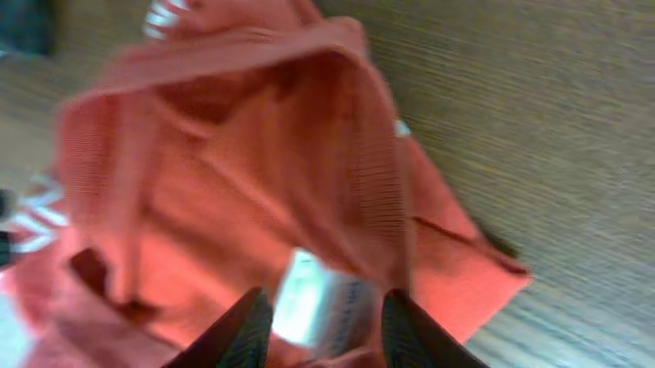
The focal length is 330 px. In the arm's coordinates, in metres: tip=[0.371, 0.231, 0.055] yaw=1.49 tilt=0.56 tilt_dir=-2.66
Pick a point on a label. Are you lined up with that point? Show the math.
Label: pixel (306, 296)
Going straight down, the gripper lands at: (346, 284)
Offset right in the picture ≈ -0.016 m
Offset up in the picture ≈ -0.006 m
Picture right, in the arm's axes = (cos(yaw), sin(yaw)) = (cos(1.49), sin(1.49)) = (0.081, 0.997)
Picture up, in the arm's axes = (-sin(yaw), cos(yaw)) = (-0.997, 0.081)
Move = offset right * picture right + offset up * picture up = -0.016 * (0.081, 0.997) + (-0.006) * (-0.997, 0.081) = (0.005, -0.016) m
Target = tip + move = (0.371, 0.231) + (0.005, -0.016) = (0.376, 0.215) m
Length of the move = sqrt(0.005^2 + (-0.016)^2) = 0.017 m
Lined up (within 0.02 m)? 0.017 < 0.02, so yes
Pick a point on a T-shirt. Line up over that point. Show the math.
T-shirt: pixel (226, 184)
Going straight down, the gripper lands at: (346, 284)
Offset right in the picture ≈ -0.048 m
Offset up in the picture ≈ 0.035 m
Picture right, in the arm's axes = (cos(yaw), sin(yaw)) = (cos(1.49), sin(1.49)) = (0.081, 0.997)
Picture up, in the arm's axes = (-sin(yaw), cos(yaw)) = (-0.997, 0.081)
Move = offset right * picture right + offset up * picture up = -0.048 * (0.081, 0.997) + 0.035 * (-0.997, 0.081) = (-0.039, -0.045) m
Target = tip + move = (0.371, 0.231) + (-0.039, -0.045) = (0.332, 0.186) m
Length of the move = sqrt((-0.039)^2 + (-0.045)^2) = 0.060 m
Lined up before the move (within 0.02 m)? 0.060 >= 0.02, so no
